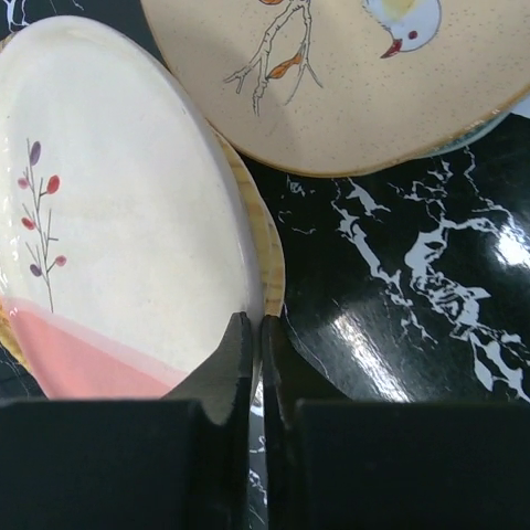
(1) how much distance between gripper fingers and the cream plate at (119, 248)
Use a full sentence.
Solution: Measured at the fingertips, my distance to the cream plate at (119, 248) is 7.6 cm.
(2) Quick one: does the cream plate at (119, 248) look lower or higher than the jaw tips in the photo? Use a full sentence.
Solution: In the photo, the cream plate at (119, 248) appears higher than the jaw tips.
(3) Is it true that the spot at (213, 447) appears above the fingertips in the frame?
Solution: No.
